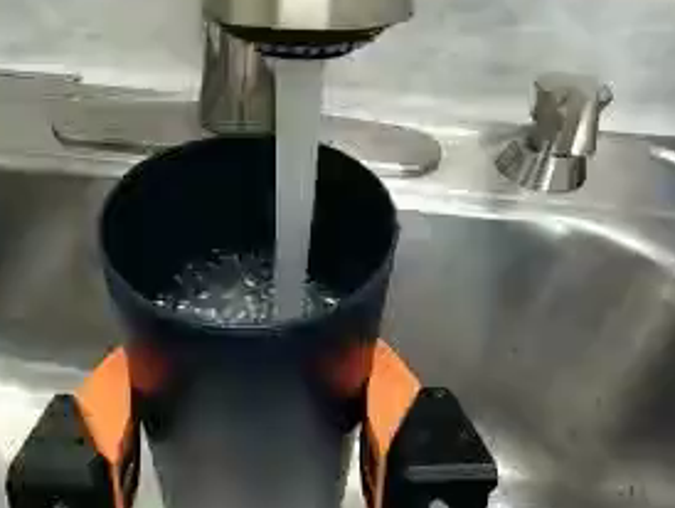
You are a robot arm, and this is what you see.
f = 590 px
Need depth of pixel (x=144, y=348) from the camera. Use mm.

112 mm

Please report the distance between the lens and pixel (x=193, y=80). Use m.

0.444 m

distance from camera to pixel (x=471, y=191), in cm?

38.3 cm

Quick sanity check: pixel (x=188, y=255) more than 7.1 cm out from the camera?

yep

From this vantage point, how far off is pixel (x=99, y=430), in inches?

5.2 in

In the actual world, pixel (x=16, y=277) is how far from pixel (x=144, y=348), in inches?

14.0 in

